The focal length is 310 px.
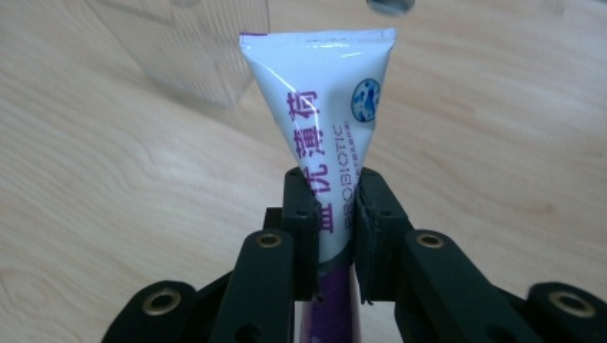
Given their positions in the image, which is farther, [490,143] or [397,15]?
[397,15]

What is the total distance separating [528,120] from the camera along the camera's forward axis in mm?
258

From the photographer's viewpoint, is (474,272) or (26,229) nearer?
(474,272)

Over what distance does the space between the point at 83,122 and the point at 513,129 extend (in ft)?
1.201

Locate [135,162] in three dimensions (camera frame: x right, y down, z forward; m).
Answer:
(-0.137, -0.007, 0.253)

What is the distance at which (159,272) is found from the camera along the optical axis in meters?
0.217

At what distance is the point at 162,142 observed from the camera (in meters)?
0.259

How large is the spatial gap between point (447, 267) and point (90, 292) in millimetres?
241

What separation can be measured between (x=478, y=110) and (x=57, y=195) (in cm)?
35.0

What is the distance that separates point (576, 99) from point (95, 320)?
1.347 feet

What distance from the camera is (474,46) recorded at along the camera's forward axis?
0.292 m

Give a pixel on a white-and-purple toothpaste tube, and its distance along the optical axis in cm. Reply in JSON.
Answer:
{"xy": [325, 122], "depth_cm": 8.2}

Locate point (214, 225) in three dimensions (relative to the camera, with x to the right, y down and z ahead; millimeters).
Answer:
(-66, 40, 229)

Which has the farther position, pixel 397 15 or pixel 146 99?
pixel 397 15

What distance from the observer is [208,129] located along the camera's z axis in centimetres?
26.3

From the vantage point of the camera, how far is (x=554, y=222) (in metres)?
0.224

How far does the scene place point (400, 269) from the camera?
75mm

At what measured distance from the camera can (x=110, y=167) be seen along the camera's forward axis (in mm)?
252
